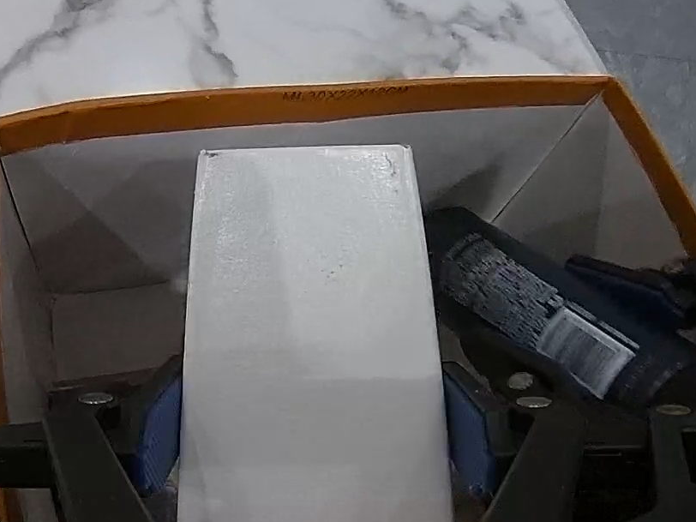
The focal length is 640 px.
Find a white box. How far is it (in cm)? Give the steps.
Position in the image: (309, 335)
Edges: (184, 364), (438, 344)
Size in pixels = sqrt((438 - 184)^2 + (364 - 344)^2) = 255 px
Actual size: about 5.5 cm
Distance = focal length * actual size / size in pixels = 640 * 5.5 / 255 = 13.8 cm
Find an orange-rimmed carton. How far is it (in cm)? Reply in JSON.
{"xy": [404, 95], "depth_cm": 19.5}
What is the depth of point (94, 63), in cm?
31.7
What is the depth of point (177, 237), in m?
0.228
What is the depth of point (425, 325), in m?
0.138
